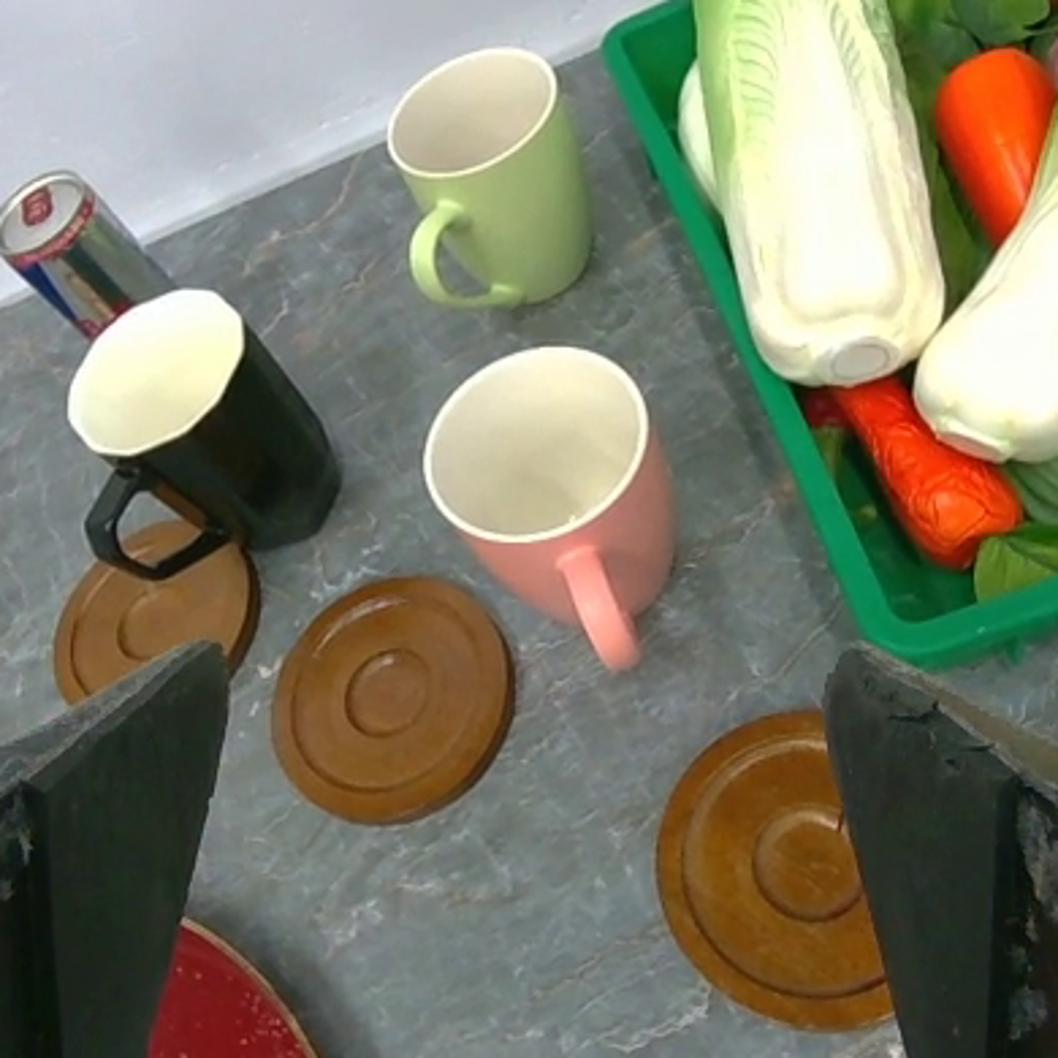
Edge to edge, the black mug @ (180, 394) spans 9 centimeters.
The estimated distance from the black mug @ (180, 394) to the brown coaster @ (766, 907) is 30 centimeters.
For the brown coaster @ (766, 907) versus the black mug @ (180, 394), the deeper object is the black mug.
